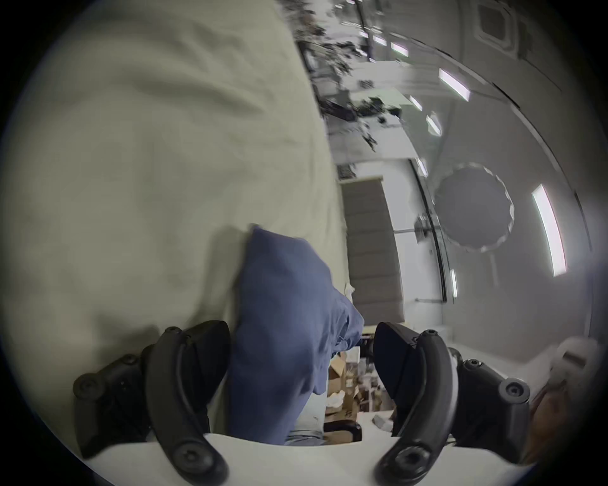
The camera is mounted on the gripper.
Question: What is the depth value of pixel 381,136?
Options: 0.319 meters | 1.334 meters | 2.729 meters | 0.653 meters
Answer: 2.729 meters

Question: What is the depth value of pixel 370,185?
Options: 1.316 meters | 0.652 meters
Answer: 1.316 meters

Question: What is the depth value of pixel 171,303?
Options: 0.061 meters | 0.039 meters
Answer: 0.061 meters

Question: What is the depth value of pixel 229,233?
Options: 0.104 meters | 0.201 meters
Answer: 0.104 meters

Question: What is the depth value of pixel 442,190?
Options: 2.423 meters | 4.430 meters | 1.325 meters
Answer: 1.325 meters

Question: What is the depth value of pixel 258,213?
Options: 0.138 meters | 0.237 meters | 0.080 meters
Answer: 0.138 meters

